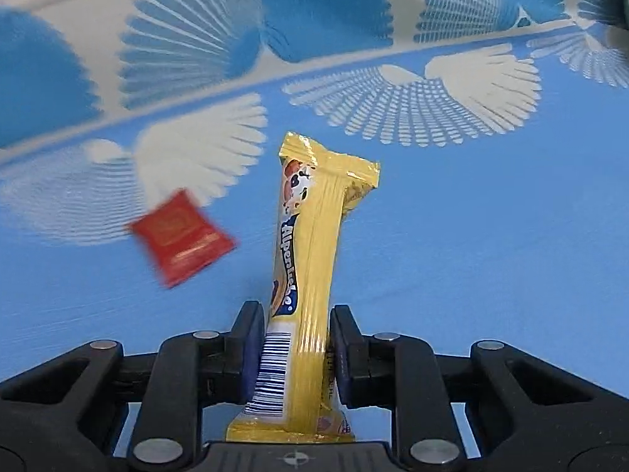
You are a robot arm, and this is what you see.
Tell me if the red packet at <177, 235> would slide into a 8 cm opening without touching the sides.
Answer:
Yes
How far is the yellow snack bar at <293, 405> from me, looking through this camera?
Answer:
~10.7 cm
